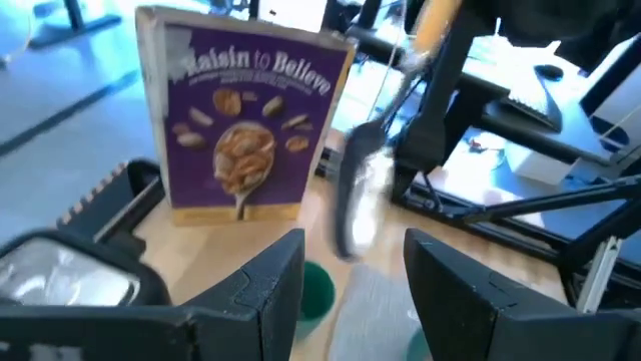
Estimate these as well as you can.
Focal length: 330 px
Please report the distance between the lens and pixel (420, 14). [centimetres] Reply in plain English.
Seen from the camera, pixel (420, 14) lies at a depth of 24.6 centimetres.

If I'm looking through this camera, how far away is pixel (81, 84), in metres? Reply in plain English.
Looking through the camera, pixel (81, 84) is about 1.934 metres away.

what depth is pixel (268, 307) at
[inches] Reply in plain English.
The estimated depth of pixel (268, 307) from the camera is 2.5 inches.

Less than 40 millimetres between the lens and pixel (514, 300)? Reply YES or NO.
NO

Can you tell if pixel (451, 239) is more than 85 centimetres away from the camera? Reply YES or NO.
NO

